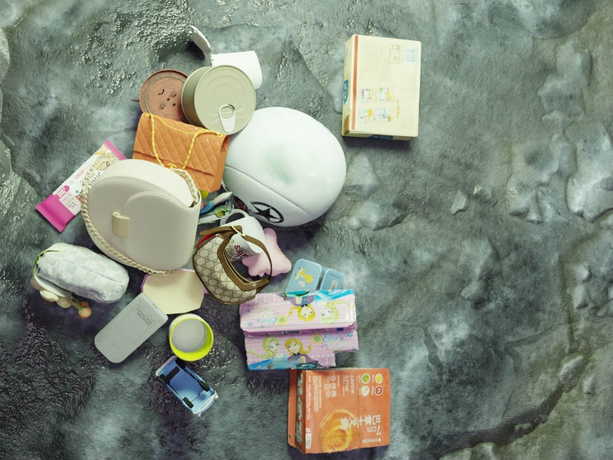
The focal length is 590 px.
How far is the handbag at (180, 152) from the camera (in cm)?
109.2
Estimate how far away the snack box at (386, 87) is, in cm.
124.9
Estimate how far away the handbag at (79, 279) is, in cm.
111.8
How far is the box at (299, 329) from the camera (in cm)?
115.7
